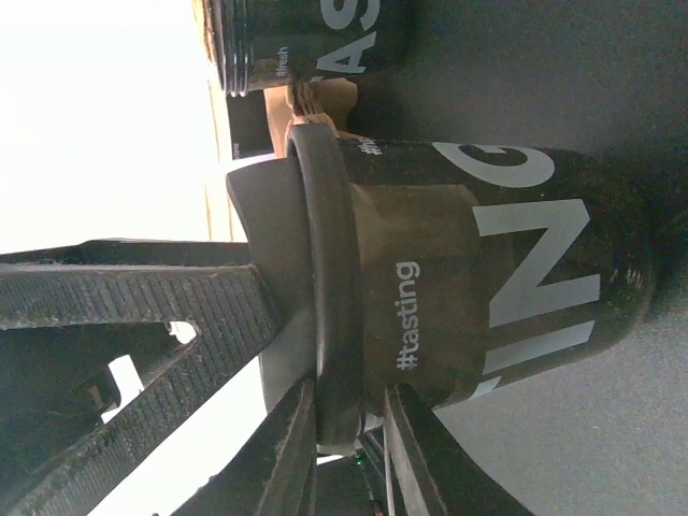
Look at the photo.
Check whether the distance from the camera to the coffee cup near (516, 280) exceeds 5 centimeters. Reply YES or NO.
YES
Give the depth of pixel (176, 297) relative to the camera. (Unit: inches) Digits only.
3.1
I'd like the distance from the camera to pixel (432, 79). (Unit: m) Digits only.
0.212
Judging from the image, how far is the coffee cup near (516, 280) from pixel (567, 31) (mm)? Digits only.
92
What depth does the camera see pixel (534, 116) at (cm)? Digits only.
15.1
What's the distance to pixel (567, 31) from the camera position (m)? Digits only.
0.133
